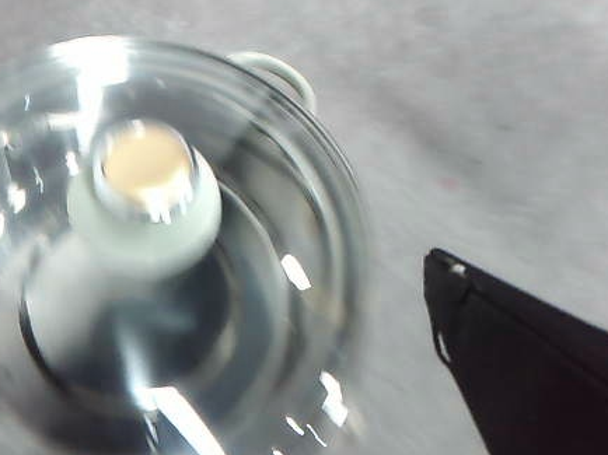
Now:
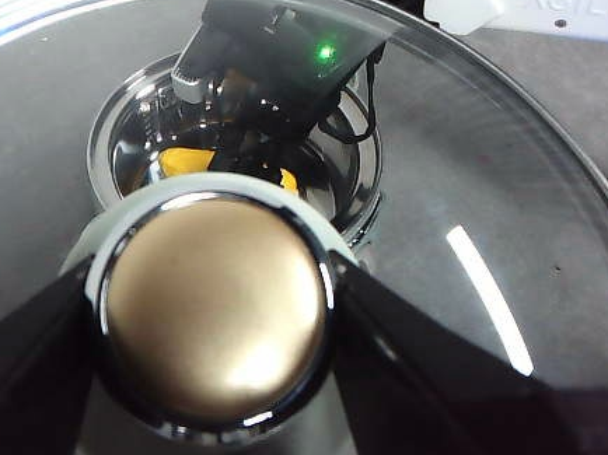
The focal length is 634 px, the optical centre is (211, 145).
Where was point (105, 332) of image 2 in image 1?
on the gripper
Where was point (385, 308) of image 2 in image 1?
on the gripper
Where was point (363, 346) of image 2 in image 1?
on the gripper
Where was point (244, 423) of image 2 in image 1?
moved
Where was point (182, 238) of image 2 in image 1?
moved
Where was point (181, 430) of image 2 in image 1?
moved
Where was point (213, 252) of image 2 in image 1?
moved
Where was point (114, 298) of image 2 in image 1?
moved
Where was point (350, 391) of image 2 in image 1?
on the gripper
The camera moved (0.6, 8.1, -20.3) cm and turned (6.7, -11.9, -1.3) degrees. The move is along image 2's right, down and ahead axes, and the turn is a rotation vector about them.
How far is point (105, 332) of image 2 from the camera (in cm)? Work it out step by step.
Match in image 1: it moves with the camera, so can't triangulate
Depth by eye ~ 10.1 cm
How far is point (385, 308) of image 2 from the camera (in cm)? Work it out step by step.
Match in image 1: it moves with the camera, so can't triangulate
Depth by eye ~ 10.2 cm
